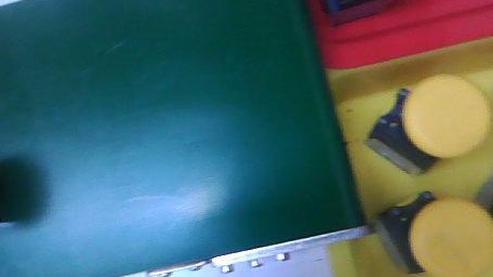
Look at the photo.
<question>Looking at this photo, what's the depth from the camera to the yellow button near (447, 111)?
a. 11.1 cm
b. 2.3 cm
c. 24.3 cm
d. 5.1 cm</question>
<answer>c.</answer>
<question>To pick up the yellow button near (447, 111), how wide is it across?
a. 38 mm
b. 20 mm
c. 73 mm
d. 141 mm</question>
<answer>a.</answer>
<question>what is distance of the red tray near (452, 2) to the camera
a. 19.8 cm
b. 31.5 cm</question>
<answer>b.</answer>
